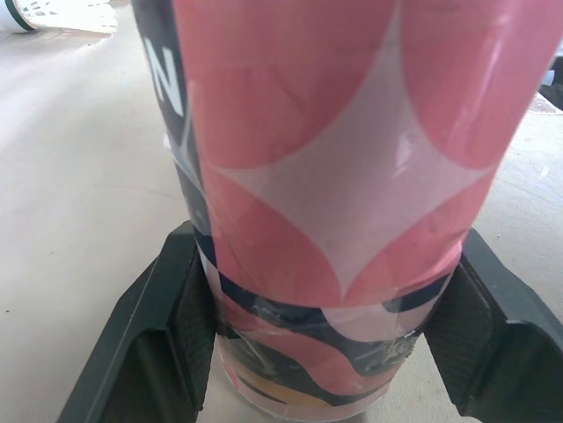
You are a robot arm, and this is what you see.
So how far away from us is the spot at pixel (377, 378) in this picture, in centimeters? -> Around 7.1 cm
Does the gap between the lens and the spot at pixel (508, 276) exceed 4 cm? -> Yes
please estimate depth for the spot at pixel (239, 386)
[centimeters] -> Around 7.9 cm
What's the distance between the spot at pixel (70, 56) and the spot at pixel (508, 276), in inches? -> Around 11.5 in
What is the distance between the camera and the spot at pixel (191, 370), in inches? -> Around 2.5 in
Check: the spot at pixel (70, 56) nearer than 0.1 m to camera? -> No
